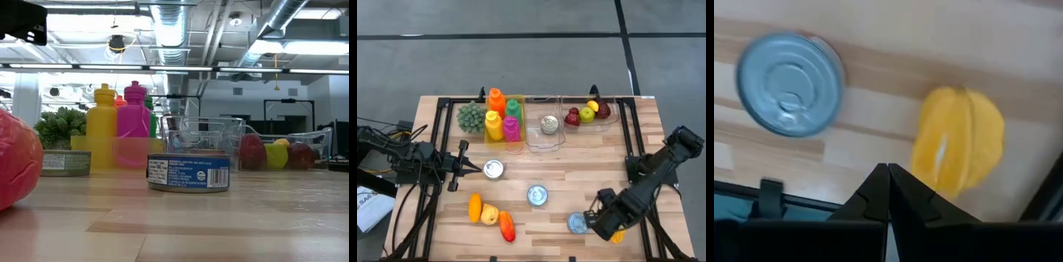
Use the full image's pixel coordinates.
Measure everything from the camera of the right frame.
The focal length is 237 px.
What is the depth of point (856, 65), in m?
0.206
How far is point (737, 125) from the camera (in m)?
0.241
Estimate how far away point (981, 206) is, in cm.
26.4
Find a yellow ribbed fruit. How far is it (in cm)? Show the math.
Location: (960, 139)
Endpoints: (917, 136), (1002, 153)
Apparent size = √((1002 - 917)² + (153 - 136)²) = 87 px
True size ≈ 6.3 cm
Distance from the camera = focal length · true size / apparent size = 237 · 6.3 / 87 = 17.2 cm
